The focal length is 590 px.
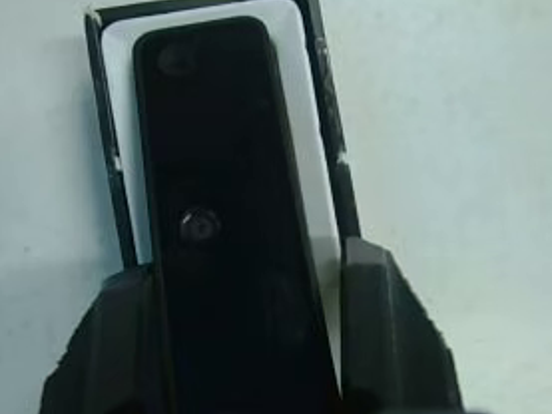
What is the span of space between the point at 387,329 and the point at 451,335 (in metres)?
0.07

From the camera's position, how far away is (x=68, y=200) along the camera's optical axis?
0.453 feet

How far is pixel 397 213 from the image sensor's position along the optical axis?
14.7cm

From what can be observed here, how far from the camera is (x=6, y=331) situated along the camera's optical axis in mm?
131

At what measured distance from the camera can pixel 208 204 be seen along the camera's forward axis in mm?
107

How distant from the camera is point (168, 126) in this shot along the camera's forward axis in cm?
11.3

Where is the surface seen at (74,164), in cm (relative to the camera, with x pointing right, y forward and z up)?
(-4.7, 13.9, 1.0)

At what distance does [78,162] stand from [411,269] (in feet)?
0.27

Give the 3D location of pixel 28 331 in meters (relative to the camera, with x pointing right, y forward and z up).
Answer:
(-0.057, 0.132, -0.029)

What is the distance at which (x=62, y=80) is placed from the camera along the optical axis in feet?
0.47

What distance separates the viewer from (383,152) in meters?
0.15

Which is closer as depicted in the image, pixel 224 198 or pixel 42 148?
pixel 224 198

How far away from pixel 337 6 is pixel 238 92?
5.2cm

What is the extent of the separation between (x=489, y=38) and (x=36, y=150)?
11.4cm

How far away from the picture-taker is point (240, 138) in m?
0.11

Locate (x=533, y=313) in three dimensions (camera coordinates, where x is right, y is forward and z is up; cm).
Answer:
(6.4, 14.7, -2.7)

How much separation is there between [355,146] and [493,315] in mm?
54

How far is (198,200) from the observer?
4.23 inches

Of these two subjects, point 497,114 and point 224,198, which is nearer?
point 224,198
